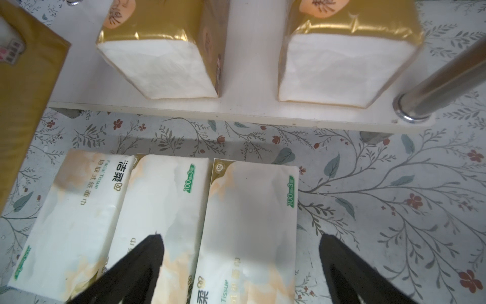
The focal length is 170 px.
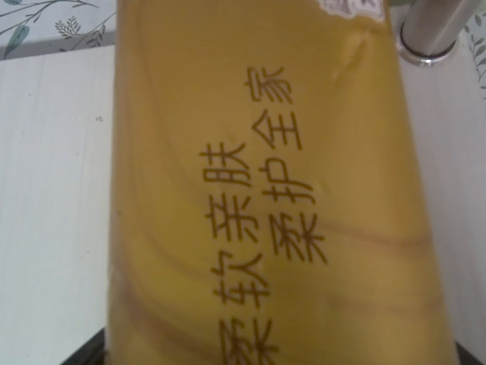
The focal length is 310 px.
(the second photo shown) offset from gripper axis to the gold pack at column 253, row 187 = Left by 0 centimeters, up by 6 centimeters.
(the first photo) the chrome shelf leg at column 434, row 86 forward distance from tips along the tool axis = 7 centimeters.
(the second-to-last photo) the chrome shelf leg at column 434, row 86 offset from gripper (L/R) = Right by 15 centimeters.
